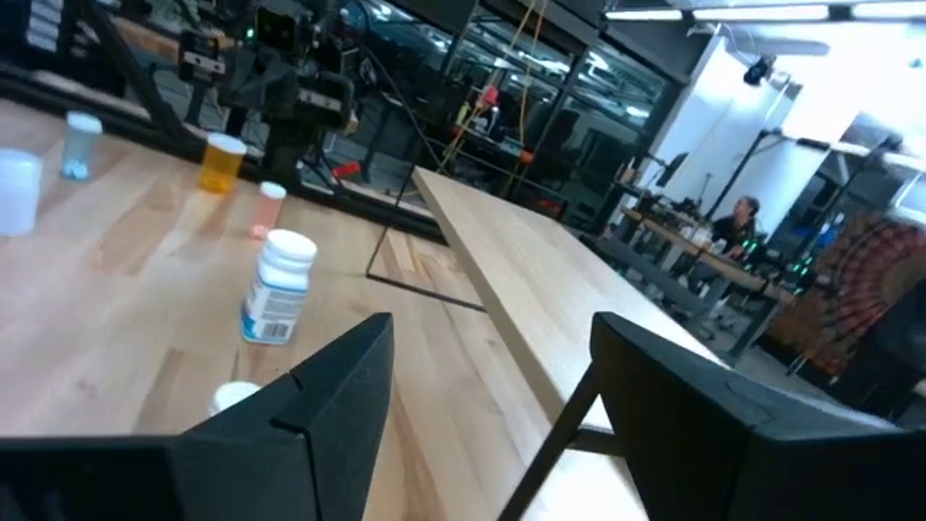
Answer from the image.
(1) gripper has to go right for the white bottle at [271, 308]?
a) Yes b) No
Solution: b
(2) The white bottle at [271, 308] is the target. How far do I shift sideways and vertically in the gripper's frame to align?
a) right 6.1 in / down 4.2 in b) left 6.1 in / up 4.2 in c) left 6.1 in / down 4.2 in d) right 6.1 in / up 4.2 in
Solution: c
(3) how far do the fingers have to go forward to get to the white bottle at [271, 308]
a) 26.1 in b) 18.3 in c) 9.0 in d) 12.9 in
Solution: c
